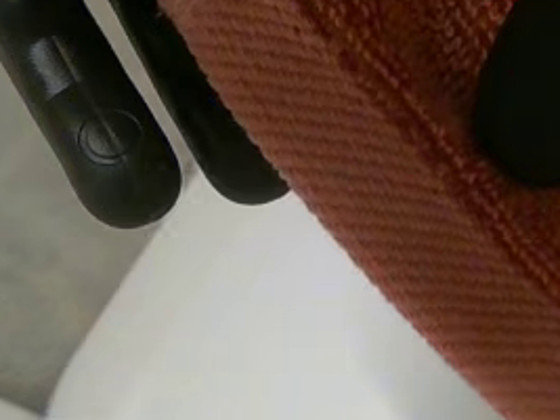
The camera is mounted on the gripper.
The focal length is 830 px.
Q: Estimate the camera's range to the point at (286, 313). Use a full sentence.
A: Measured from the camera, the point at (286, 313) is 39.2 cm away.
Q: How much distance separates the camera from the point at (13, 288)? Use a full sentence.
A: The estimated depth of the point at (13, 288) from the camera is 65.2 cm.
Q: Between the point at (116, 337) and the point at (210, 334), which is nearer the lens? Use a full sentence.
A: Between the point at (210, 334) and the point at (116, 337), the lens is nearest to the point at (210, 334).
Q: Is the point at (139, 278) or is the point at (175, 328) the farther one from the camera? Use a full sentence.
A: Between the point at (139, 278) and the point at (175, 328), the more distant from the lens is the point at (139, 278).
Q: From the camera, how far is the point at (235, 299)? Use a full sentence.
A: From the lens, the point at (235, 299) is about 45.3 cm away.
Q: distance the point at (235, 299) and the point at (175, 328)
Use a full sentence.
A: The actual distance between the point at (235, 299) and the point at (175, 328) is close to 7.3 cm.
